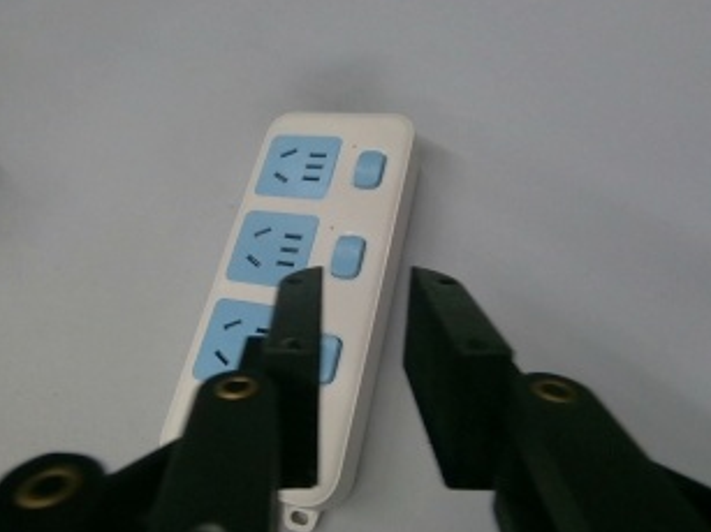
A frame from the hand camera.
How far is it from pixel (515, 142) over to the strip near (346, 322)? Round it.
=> Looks like 5 inches.
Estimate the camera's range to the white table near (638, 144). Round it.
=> The camera is 9 inches from the white table near (638, 144).
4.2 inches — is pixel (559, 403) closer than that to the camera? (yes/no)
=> yes
